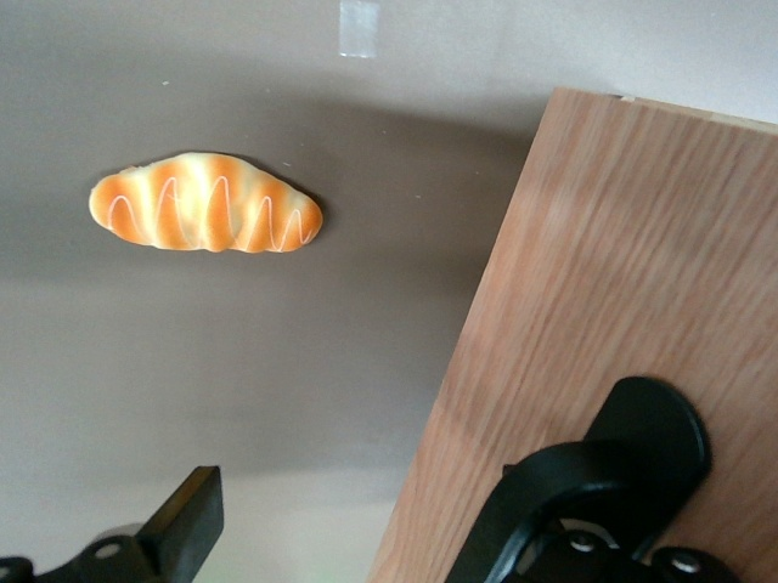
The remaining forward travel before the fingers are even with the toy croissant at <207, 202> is 13.0 cm.
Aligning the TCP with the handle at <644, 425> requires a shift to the right.
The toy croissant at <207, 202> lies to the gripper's left.
